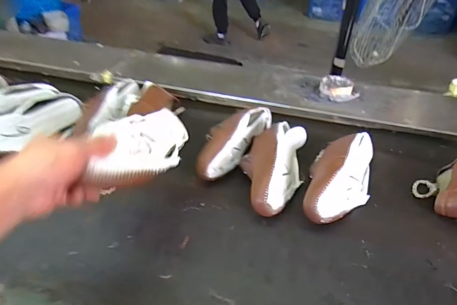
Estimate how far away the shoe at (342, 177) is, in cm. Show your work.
Edge pixels: (337, 138), (337, 220)
Physical size parallel to the image plane ≈ 15.6 cm
Size in the image = 220 - 138 = 82 px
Focal length ≈ 350 px
Distance from the camera = focal length * physical size / size in the image = 350 * 15.6 / 82 = 66.6 cm
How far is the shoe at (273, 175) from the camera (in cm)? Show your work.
Edge pixels: (277, 122), (268, 217)
Physical size parallel to the image plane ≈ 18.7 cm
Size in the image = sqrt((277 - 268)^2 + (217 - 122)^2) = 95 px
Distance from the camera = focal length * physical size / size in the image = 350 * 18.7 / 95 = 68.9 cm
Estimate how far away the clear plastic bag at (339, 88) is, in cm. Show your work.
Edge pixels: (318, 88), (359, 95)
Physical size parallel to the image plane ≈ 11.4 cm
Size in the image = sqrt((359 - 318)^2 + (95 - 88)^2) = 42 px
Distance from the camera = focal length * physical size / size in the image = 350 * 11.4 / 42 = 95.0 cm
